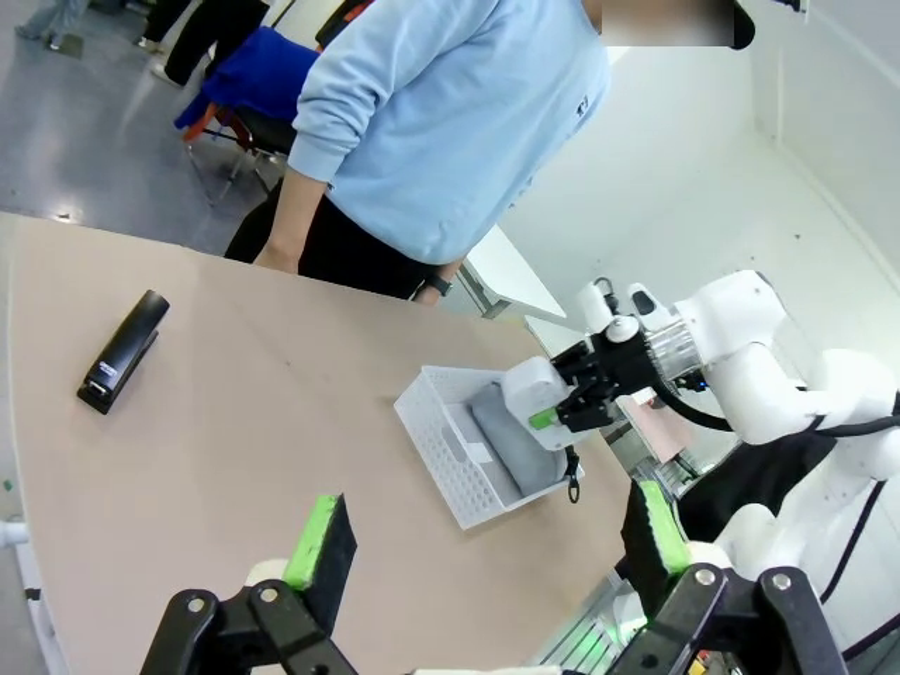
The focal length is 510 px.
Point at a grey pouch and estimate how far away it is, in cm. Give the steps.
Location: (536, 470)
Endpoints: (485, 389), (548, 485)
Span in the image = √((548 − 485)² + (485 − 389)²) = 115 px
Physical span ≈ 18.1 cm
Distance = focal length × physical span ÷ span in the image = 510 × 18.1 ÷ 115 = 80.3 cm
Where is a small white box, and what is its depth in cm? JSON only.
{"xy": [480, 491], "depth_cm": 58.6}
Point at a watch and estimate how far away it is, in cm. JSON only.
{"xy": [432, 280], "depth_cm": 103.0}
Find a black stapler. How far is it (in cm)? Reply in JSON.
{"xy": [123, 352], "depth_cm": 36.2}
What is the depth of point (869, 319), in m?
2.394
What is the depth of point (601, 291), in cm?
59.3
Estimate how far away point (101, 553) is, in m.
0.284
